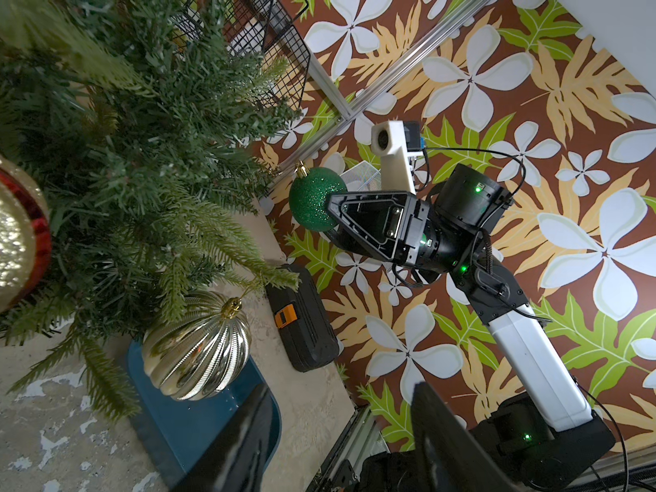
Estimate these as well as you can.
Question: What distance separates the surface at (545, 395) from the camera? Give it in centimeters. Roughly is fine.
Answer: Close to 32 centimetres.

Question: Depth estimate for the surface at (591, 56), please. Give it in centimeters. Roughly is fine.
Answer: Maybe 60 centimetres.

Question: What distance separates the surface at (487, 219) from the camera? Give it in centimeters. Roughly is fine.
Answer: 30 centimetres.

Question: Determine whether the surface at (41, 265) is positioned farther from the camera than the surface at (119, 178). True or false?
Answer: False

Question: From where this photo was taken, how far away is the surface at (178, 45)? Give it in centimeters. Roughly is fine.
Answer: It's 19 centimetres away.

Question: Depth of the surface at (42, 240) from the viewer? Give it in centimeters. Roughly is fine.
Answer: Its depth is about 10 centimetres.

